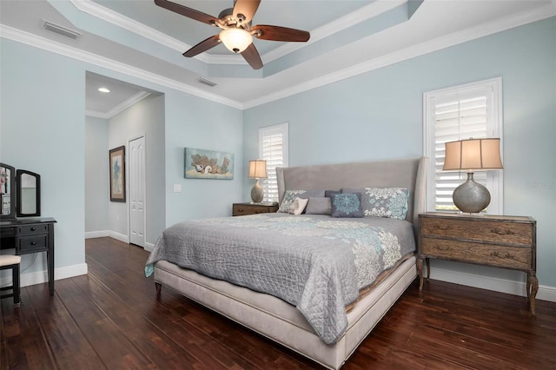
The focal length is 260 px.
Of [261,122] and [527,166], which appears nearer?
[527,166]

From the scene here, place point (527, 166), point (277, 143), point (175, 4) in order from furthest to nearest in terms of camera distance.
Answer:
point (277, 143)
point (527, 166)
point (175, 4)

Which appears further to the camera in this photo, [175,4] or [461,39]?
[461,39]

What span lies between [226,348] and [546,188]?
3.25 m

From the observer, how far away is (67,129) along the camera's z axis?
3342 mm

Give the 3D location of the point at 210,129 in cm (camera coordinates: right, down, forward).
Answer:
(-129, -106, 502)

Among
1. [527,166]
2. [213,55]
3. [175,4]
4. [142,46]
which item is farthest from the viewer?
[213,55]

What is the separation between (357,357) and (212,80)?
4.19 meters

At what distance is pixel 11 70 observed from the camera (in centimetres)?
295

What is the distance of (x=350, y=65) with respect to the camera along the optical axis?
383cm

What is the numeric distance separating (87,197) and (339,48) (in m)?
6.08

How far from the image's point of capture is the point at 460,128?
3.03m

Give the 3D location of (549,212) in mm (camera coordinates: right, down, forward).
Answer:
(2634, 266, 2545)

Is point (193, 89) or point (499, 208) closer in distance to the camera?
point (499, 208)

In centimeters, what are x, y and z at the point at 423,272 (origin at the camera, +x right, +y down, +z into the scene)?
(179, 107, 322)

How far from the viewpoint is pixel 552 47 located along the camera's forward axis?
255 centimetres

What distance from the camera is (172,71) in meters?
4.02

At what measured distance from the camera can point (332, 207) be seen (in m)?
3.28

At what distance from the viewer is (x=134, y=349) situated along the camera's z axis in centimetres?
179

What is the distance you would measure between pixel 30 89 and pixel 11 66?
0.26 m

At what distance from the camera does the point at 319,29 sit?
344 cm

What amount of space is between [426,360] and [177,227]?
229 cm

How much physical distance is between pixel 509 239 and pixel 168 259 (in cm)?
321
